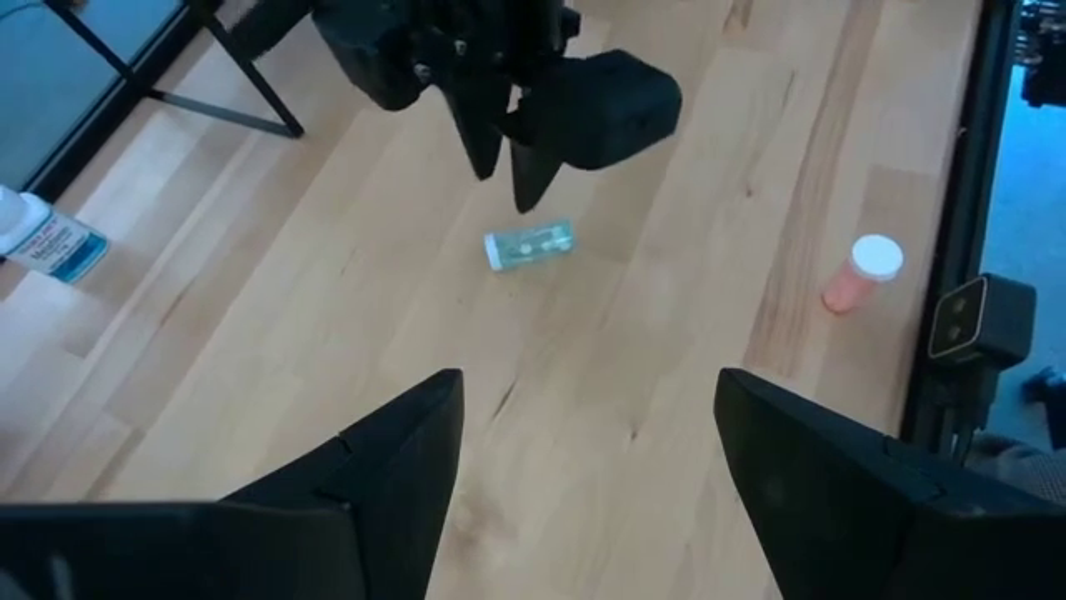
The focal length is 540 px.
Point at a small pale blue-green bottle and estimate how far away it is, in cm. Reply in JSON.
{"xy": [520, 247], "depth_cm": 40.7}
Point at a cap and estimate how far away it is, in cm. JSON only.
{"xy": [875, 250], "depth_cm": 30.5}
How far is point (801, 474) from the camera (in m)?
0.074
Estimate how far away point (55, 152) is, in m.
0.501
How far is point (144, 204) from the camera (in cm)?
48.6
